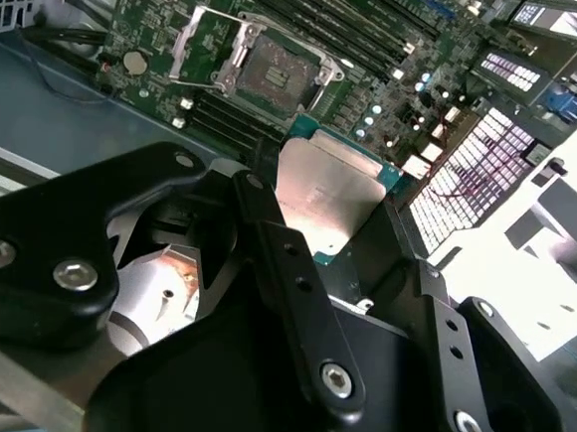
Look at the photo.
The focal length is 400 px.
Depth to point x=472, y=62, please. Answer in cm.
33.6 centimetres

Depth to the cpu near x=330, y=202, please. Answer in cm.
14.8 centimetres

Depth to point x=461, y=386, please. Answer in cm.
7.4 centimetres

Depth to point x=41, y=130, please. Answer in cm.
28.0 centimetres

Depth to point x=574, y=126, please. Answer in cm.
21.5 centimetres

